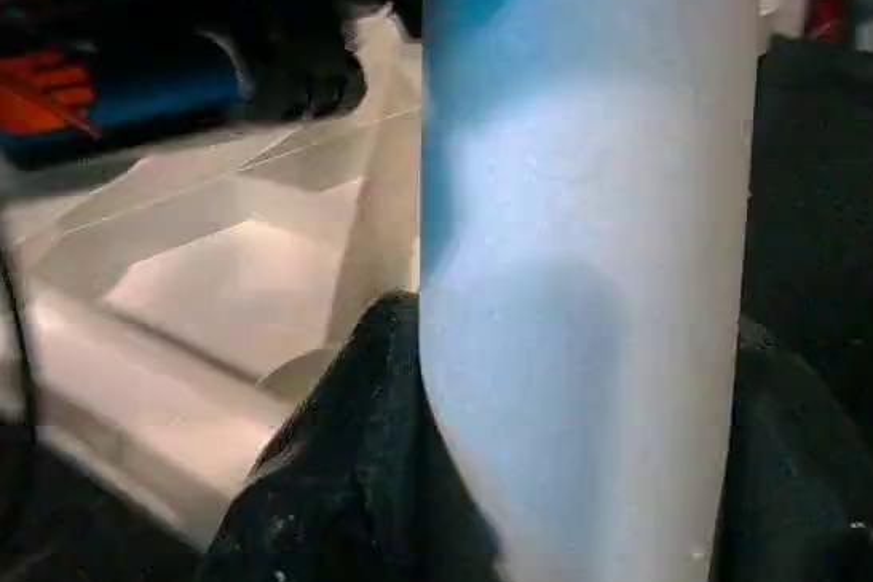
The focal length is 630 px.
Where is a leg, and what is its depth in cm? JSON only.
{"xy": [581, 289], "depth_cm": 7.2}
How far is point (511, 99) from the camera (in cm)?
7.3
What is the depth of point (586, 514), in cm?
7.4
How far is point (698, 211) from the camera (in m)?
0.07
